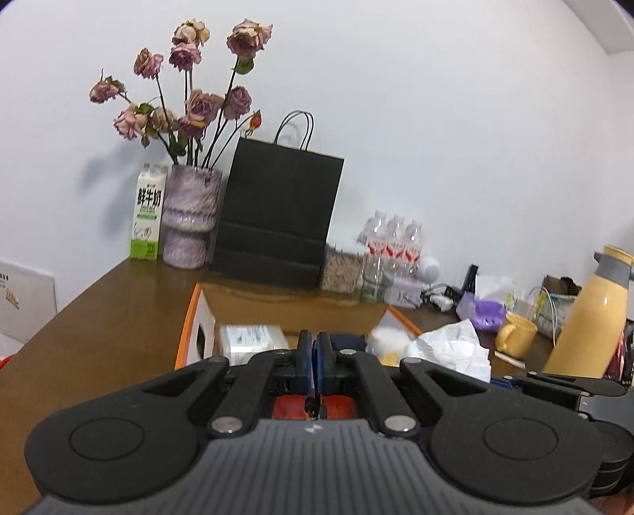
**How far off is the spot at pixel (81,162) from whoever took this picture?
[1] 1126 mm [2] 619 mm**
[2] 619 mm

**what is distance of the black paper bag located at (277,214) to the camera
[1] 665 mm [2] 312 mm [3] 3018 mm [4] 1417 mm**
[1] 665 mm

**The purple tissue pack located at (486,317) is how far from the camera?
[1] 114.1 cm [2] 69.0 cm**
[2] 69.0 cm

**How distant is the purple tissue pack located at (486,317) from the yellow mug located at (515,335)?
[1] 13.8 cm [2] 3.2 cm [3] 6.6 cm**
[1] 13.8 cm

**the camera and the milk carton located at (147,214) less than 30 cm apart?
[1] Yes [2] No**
[2] No

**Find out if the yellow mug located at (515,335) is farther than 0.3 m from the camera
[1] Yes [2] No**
[1] Yes

